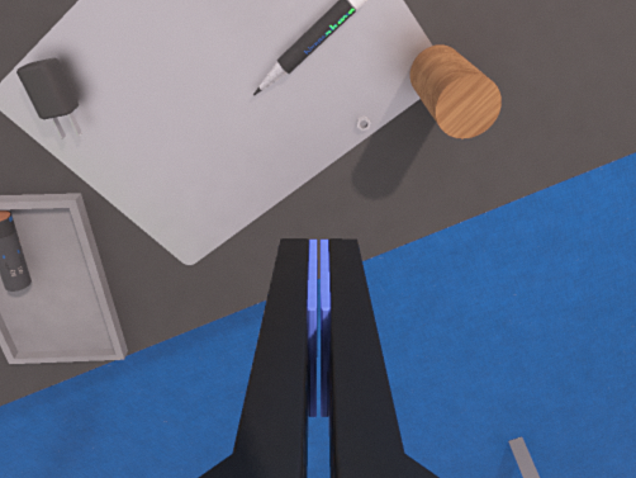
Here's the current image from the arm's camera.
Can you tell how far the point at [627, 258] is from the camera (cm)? 150
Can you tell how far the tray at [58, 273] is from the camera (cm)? 45
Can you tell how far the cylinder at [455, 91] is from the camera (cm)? 29
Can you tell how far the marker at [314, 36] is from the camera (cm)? 33
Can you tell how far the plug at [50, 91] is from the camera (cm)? 34
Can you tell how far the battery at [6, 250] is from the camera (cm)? 41
